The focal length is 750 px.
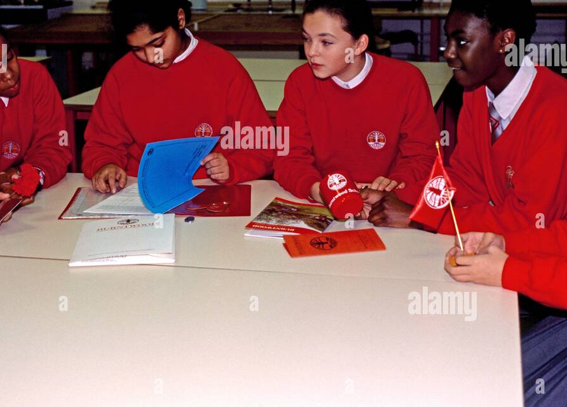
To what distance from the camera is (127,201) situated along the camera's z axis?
1.96 m

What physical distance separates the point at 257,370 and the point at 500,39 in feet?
3.79

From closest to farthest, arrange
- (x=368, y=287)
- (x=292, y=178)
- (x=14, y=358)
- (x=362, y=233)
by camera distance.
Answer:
(x=14, y=358) → (x=368, y=287) → (x=362, y=233) → (x=292, y=178)

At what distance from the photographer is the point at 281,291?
4.78ft

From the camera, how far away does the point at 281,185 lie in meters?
2.11

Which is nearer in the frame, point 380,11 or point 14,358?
point 14,358

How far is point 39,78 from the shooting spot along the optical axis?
96.3 inches

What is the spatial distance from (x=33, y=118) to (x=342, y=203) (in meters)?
1.22

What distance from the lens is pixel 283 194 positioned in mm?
2055

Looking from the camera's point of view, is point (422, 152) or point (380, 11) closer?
point (422, 152)

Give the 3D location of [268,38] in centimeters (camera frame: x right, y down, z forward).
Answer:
(-9, -100, 453)

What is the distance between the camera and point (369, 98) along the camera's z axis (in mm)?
2292

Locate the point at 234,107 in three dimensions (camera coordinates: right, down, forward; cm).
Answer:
(-16, -32, 246)

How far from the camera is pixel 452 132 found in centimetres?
360

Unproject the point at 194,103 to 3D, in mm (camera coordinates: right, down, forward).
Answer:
(-293, -326, 2455)

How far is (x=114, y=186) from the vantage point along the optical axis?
6.73ft

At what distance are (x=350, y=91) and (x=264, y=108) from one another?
36cm

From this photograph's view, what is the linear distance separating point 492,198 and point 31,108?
1.46 meters

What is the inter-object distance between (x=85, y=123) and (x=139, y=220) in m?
1.74

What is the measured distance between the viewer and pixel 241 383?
1.16 m

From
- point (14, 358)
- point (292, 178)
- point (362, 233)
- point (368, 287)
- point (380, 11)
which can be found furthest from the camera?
point (380, 11)

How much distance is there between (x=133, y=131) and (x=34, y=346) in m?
1.31
